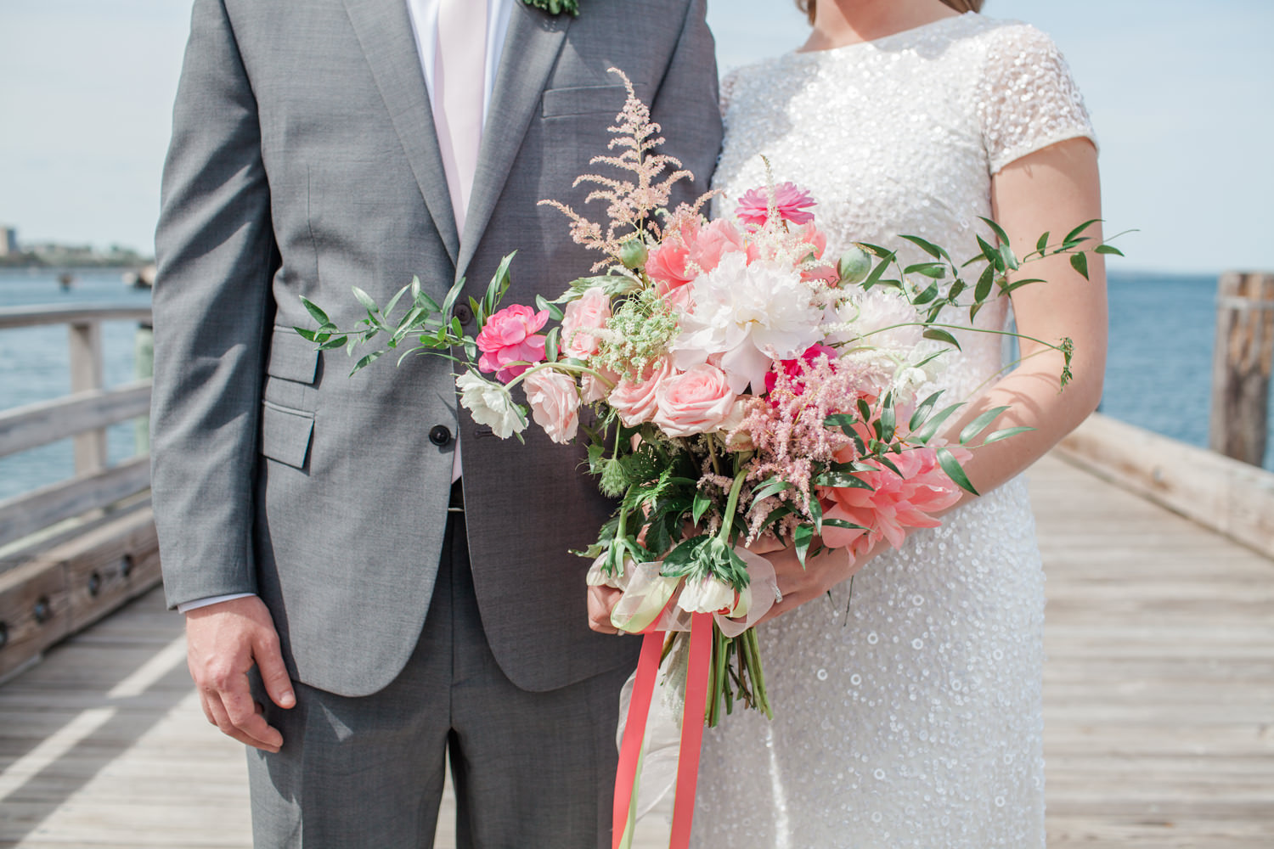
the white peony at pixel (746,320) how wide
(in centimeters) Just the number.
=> 12.8
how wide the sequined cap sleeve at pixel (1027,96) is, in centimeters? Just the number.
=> 14.5
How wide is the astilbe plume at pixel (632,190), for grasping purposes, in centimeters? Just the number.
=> 11.9
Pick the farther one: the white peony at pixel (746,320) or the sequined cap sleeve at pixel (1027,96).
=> sequined cap sleeve
